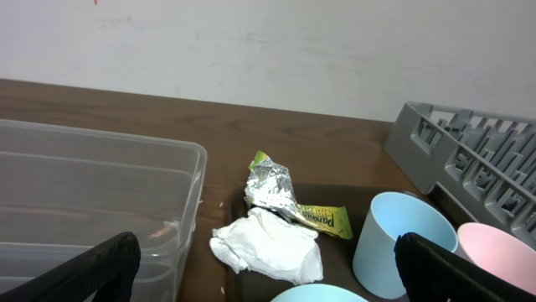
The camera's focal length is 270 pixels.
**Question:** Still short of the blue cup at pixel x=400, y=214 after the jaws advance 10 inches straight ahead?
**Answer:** No.

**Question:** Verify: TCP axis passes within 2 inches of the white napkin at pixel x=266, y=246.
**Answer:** No.

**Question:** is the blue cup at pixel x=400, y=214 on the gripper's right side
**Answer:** Yes.

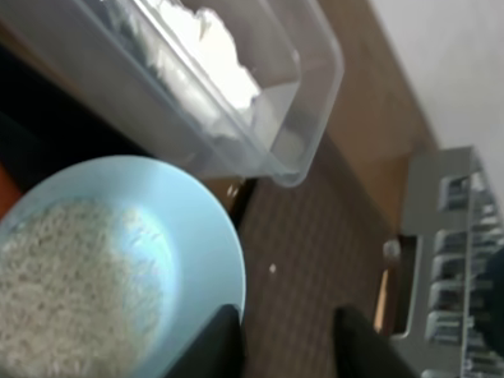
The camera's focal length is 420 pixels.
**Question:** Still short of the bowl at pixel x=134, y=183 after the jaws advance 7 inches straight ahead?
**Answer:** No.

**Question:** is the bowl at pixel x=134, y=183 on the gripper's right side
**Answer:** No.

